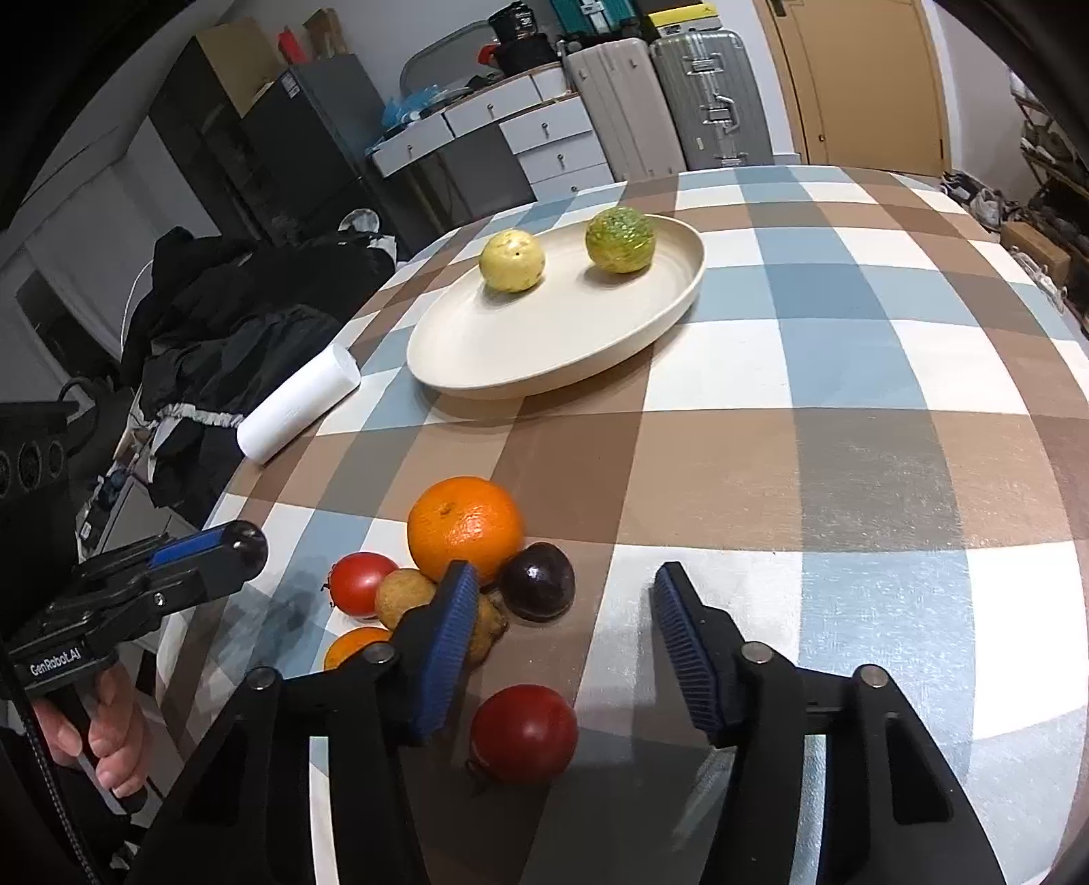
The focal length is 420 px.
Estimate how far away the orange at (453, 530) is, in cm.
15.9
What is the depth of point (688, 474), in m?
0.164
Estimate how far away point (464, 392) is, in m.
0.215
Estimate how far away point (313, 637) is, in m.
0.181
